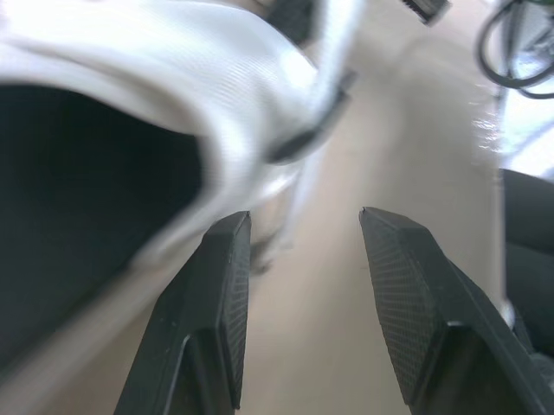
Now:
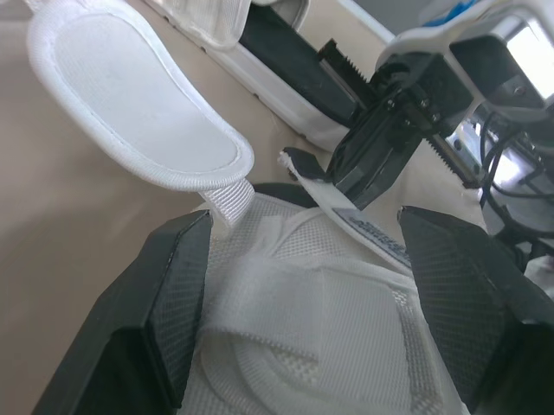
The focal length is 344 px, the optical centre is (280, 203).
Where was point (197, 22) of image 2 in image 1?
out of view
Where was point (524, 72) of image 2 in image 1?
out of view
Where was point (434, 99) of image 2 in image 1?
out of view
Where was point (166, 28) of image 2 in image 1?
out of view
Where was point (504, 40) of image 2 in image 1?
out of view
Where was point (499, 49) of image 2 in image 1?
out of view
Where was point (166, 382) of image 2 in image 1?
on the gripper
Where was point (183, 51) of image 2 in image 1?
out of view
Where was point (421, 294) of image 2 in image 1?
on the gripper
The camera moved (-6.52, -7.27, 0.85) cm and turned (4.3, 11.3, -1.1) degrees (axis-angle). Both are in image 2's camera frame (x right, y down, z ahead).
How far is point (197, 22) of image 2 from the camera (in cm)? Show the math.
In image 1: out of view, so can't triangulate
Depth ≈ 23.6 cm
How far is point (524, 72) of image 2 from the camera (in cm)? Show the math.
In image 1: out of view, so can't triangulate
Depth ≈ 13.5 cm
